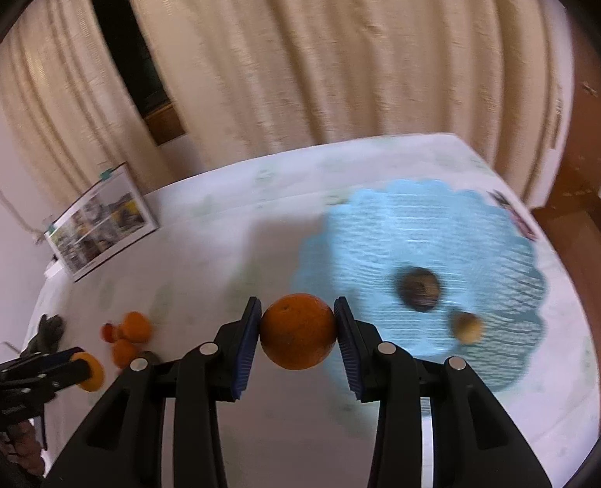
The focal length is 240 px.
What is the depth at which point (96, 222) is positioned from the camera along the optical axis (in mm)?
341

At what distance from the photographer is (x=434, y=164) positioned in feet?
1.05

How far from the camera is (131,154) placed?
1.785 feet

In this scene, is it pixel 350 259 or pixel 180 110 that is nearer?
pixel 350 259

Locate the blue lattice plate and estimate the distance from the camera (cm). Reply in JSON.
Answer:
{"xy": [434, 238], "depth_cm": 22.1}

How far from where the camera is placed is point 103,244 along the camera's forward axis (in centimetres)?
36.2

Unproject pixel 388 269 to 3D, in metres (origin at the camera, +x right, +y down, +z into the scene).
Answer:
(0.088, 0.025, 0.225)

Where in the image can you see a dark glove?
(46, 332)

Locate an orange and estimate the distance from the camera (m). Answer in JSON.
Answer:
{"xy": [297, 332], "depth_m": 0.102}

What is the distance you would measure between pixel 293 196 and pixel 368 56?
1.304 feet

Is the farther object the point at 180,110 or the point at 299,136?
the point at 299,136

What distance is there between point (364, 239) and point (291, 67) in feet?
1.73

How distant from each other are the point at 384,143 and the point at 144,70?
84.3 cm

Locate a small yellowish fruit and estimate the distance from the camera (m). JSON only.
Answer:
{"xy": [467, 326], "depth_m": 0.146}

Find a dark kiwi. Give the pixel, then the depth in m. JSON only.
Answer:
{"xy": [419, 289], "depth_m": 0.177}

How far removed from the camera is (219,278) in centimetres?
27.2

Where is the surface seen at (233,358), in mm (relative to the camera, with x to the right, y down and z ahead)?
(-23, 40, 75)

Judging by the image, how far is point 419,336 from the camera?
0.17 metres

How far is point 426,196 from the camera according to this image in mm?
219

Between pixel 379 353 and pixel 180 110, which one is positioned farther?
pixel 180 110

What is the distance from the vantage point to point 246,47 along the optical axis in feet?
1.18

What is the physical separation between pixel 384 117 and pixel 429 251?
0.42 metres
